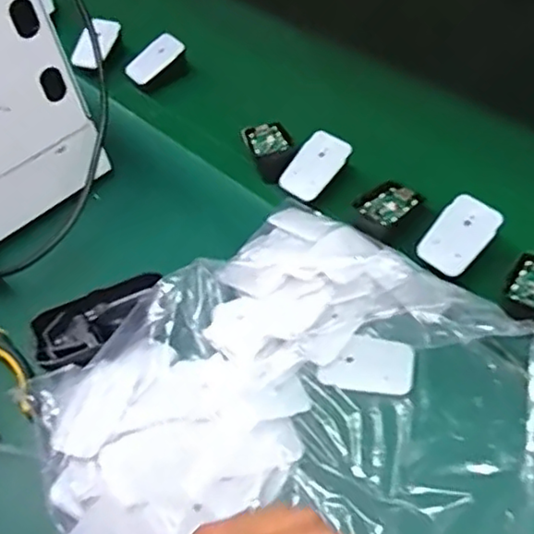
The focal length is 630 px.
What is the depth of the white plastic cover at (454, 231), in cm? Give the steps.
Opposite edges: (485, 203), (433, 270)
Actual size ~ 7.1 cm
Apparent size = sqrt((485 - 433)**2 + (270 - 203)**2) = 85 px
Depth = focal length * actual size / apparent size = 630 * 7.1 / 85 = 52.6 cm
